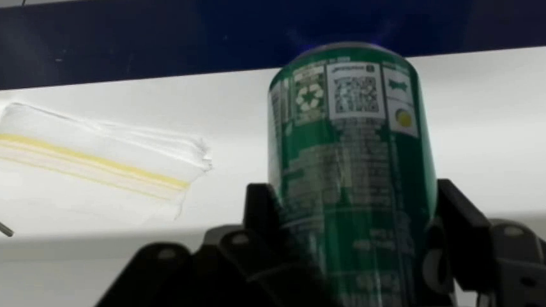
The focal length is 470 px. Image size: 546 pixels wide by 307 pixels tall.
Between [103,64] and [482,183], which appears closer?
[103,64]

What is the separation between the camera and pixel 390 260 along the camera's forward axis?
0.418 ft

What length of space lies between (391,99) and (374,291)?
60 millimetres

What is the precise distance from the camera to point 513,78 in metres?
0.28

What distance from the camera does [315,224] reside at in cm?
13.5

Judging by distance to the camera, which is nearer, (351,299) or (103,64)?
(351,299)

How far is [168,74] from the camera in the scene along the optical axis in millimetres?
272

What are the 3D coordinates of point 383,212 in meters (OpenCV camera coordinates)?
(0.031, 0.017, 0.133)

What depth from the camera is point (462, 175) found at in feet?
1.25

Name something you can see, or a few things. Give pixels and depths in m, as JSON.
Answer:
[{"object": "white shelf", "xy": [539, 111], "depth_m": 0.306}, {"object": "flat plastic bag", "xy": [92, 158], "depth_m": 0.349}]

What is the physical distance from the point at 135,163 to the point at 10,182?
11.5 centimetres

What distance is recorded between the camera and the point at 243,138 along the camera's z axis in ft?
1.08

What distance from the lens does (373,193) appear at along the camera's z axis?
134 mm

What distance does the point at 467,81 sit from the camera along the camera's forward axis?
277 millimetres

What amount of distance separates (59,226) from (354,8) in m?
0.36

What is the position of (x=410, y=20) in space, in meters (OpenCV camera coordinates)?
(0.080, -0.078, 0.273)

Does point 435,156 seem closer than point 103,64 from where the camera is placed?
No

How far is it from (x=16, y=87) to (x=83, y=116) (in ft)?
0.14
